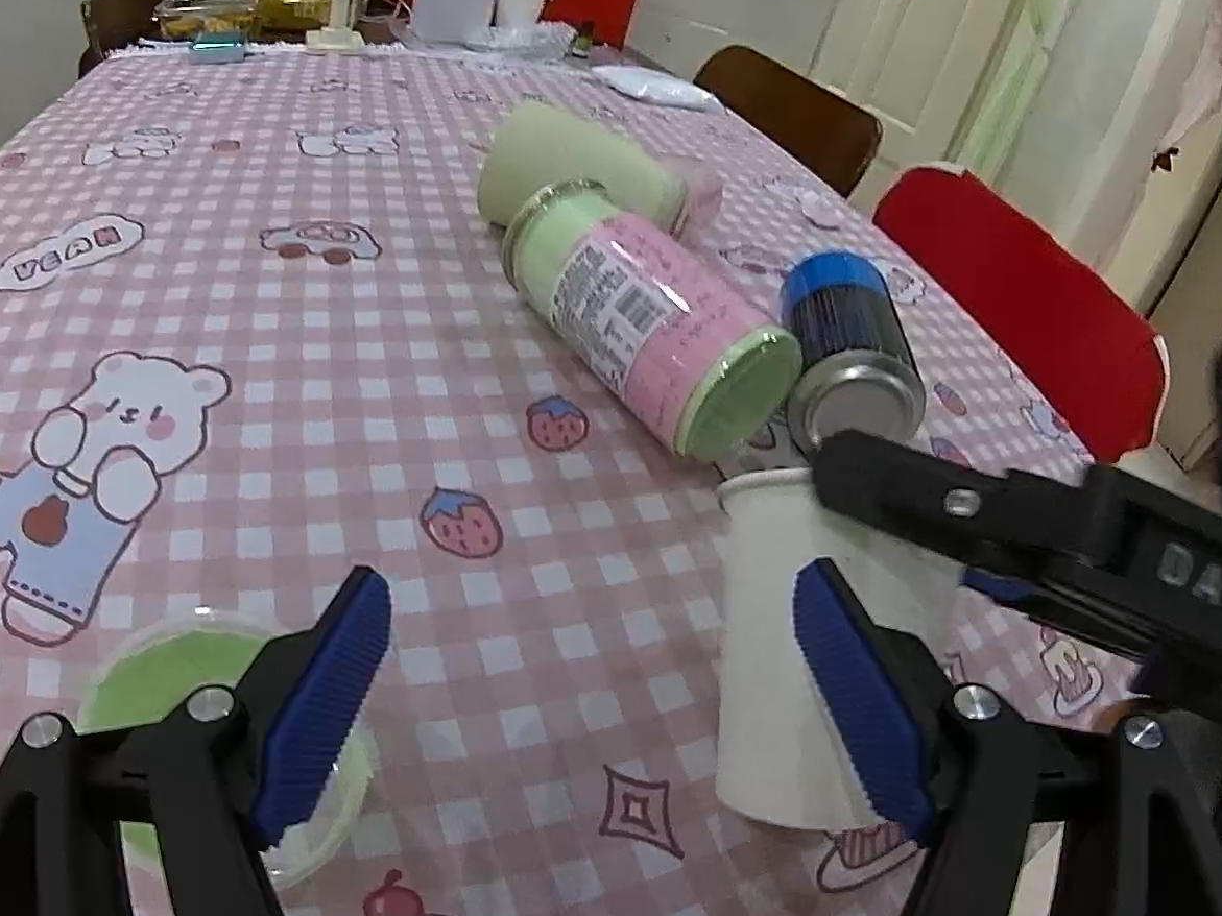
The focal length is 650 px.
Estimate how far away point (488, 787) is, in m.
0.148
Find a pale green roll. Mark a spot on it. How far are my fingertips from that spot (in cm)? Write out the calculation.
Where the fingertips would meet: pixel (587, 570), depth ~ 13.1 cm
Pale green roll: pixel (545, 146), depth ~ 31.9 cm
Forward = object depth - fingertip depth = 31.9 - 13.1 = 18.8 cm
Right of the fingertips ~ -2.3 cm
Down from the fingertips ~ -16.9 cm
Total distance = sqrt(forward**2 + right**2 + down**2) = sqrt(18.8**2 + (-2.3)**2 + (-16.9)**2) = 25.4 cm
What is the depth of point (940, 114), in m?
1.849
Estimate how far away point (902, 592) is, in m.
0.127
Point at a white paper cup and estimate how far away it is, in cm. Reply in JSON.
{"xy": [783, 767], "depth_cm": 12.6}
